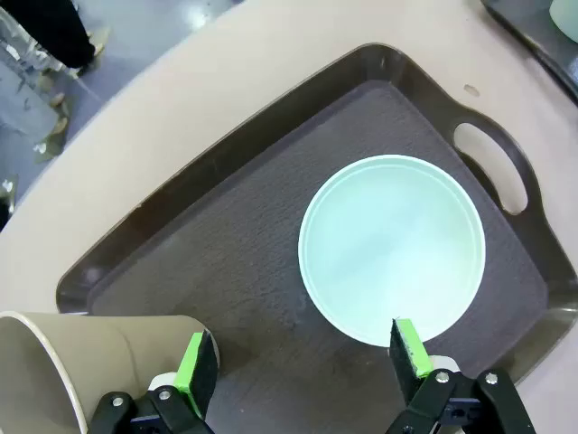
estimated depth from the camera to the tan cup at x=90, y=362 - 104 millimeters
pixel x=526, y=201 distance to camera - 211 millimeters
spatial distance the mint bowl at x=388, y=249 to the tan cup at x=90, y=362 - 183 millimeters
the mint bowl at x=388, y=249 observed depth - 210 millimeters
